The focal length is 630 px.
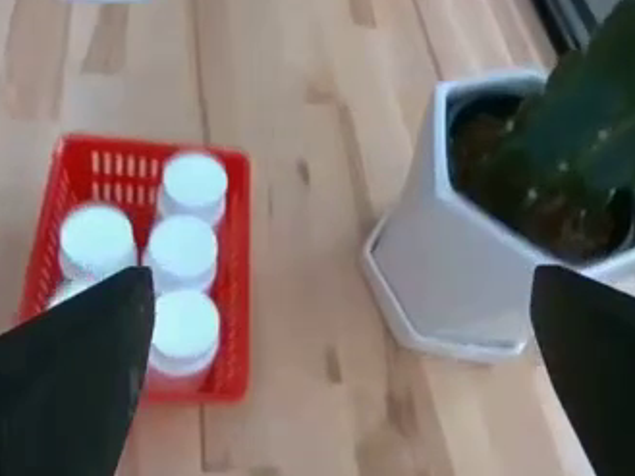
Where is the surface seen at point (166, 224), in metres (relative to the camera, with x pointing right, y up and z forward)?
(-0.079, 0.007, 0.328)

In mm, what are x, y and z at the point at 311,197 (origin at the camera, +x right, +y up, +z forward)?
(-4, 30, 451)

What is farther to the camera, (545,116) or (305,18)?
(305,18)

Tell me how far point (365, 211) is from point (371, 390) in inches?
5.15

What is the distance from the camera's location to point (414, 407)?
1.291 ft

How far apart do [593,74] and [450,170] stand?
0.295 ft

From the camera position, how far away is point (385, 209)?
463mm

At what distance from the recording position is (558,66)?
10.67 inches

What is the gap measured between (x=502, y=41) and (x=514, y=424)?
368 millimetres

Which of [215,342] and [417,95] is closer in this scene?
[215,342]

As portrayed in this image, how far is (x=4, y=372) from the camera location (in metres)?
0.067

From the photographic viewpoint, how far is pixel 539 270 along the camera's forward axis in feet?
0.362

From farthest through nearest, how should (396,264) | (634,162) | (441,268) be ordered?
(396,264) > (441,268) > (634,162)

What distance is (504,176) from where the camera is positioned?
0.321 meters

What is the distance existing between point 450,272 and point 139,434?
18.9cm

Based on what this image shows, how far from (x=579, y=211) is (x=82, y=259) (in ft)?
0.834

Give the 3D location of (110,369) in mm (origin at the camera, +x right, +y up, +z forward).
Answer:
(-28, -18, 85)

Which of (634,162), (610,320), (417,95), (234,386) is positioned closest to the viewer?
(610,320)

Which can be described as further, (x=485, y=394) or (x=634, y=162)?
(x=485, y=394)

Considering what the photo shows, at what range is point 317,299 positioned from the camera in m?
0.413

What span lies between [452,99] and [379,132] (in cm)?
15.8

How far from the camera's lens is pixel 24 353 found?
0.234ft

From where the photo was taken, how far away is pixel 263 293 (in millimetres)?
405
